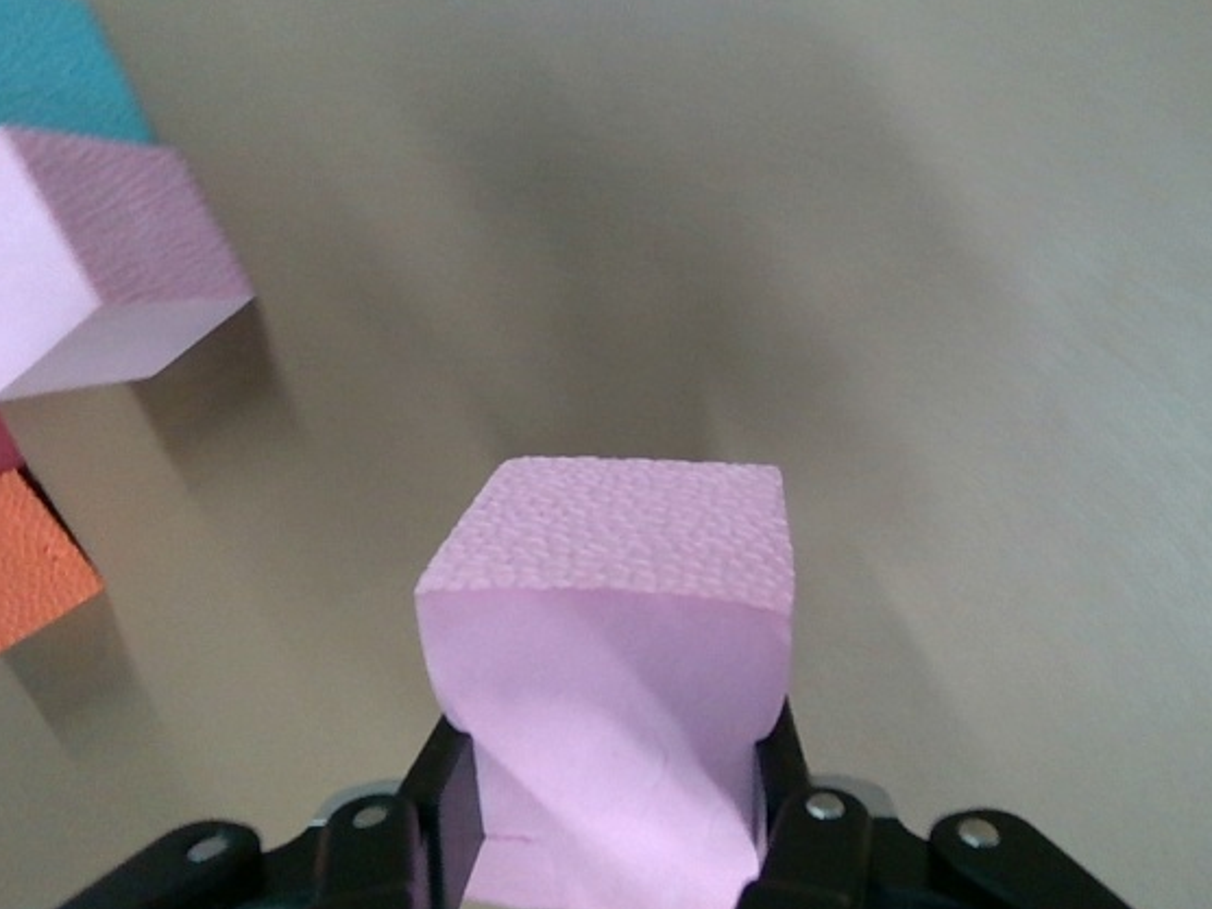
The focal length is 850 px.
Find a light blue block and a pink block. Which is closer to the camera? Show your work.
Light blue block: pixel (49, 70), depth ≈ 27.2 cm
Pink block: pixel (607, 602), depth ≈ 13.3 cm
Compare the depths: 13.3 < 27.2
Closer: pink block
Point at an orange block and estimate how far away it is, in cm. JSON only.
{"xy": [33, 576], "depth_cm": 32.4}
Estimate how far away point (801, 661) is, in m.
0.263
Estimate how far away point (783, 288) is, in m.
0.244
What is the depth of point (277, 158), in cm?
28.5
